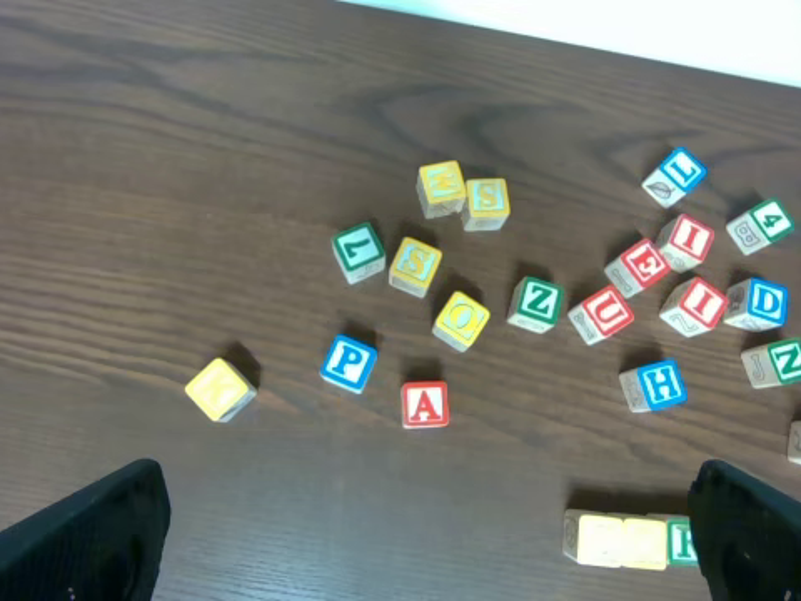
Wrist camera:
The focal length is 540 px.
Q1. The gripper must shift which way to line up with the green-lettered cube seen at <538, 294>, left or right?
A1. The side of the gripper that the green-lettered cube seen at <538, 294> is on is the right.

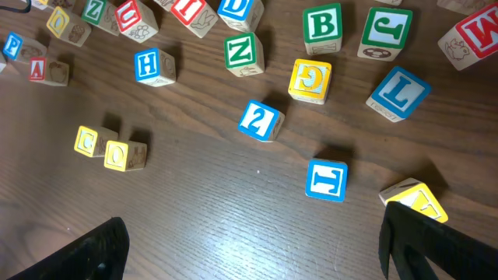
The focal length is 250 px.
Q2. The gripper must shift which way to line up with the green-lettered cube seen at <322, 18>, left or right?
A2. The side of the gripper that the green-lettered cube seen at <322, 18> is on is the right.

